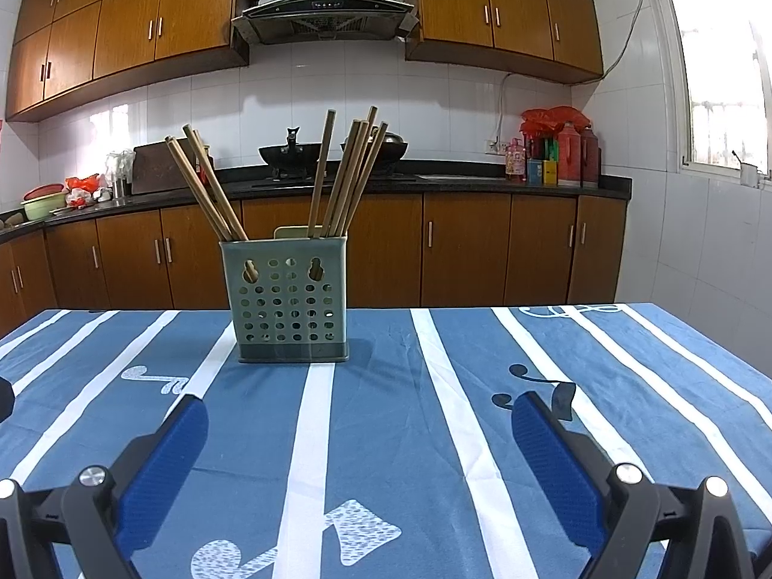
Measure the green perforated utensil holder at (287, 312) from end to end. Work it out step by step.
Actual span ≈ 12.8 cm
Opposite edges: (229, 296), (345, 294)
Span in the image = sqrt((345 - 229)^2 + (296 - 294)^2) = 116 px
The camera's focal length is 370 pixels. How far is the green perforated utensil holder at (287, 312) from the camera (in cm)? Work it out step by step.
Depth = focal length * actual span / span in the image = 370 * 12.8 / 116 = 40.8 cm
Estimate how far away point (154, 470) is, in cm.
7.2
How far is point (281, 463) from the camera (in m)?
0.265
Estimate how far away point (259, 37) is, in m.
1.585
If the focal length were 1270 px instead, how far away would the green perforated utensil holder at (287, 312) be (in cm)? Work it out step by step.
Depth = focal length * actual span / span in the image = 1270 * 12.8 / 116 = 140.1 cm
